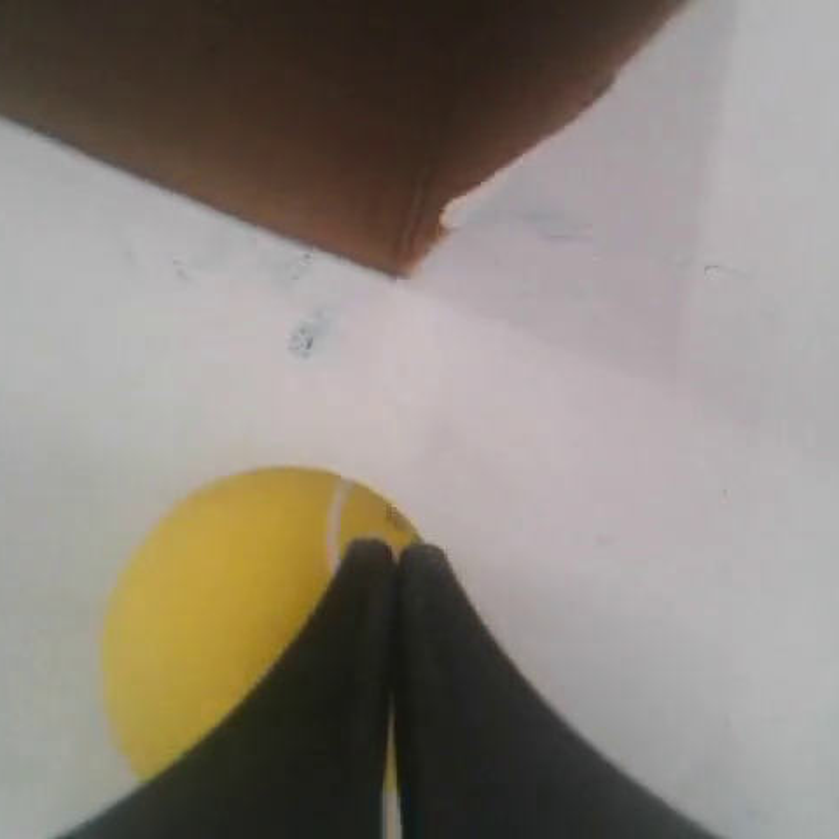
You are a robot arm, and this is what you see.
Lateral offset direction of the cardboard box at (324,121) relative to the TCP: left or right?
left

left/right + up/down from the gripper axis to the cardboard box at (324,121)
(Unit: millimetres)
15 mm to the left and 58 mm up

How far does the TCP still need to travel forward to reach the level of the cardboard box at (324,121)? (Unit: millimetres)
116 mm

